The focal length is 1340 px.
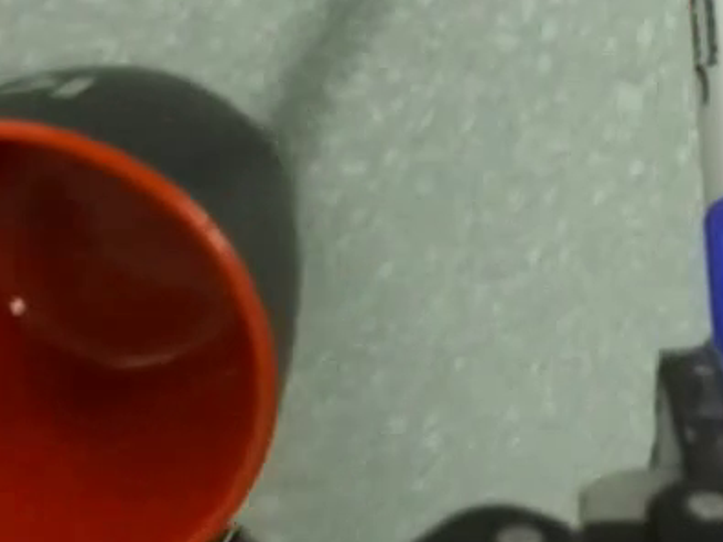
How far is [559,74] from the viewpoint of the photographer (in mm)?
295

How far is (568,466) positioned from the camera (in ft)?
1.068

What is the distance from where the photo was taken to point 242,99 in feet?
1.000

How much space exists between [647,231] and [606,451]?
5.7 cm

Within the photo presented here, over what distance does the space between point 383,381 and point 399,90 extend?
0.071m

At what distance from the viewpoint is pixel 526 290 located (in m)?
0.312

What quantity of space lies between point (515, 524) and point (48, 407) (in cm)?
19.9

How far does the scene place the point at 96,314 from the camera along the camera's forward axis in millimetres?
318

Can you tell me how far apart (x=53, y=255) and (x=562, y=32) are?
12.5 cm

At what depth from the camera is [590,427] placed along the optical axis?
1.055ft

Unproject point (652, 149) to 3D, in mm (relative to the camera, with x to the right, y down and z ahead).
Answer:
(66, -28, 298)

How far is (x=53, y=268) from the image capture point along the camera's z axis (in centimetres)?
31.5

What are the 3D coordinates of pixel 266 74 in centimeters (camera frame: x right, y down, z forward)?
(-2.0, -4.4, 30.2)

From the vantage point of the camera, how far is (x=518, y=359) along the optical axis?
318 mm

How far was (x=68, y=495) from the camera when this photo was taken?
0.276m

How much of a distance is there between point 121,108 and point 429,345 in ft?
0.344

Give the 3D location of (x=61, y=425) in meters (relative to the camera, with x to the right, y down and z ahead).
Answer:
(-0.063, 0.033, 0.297)
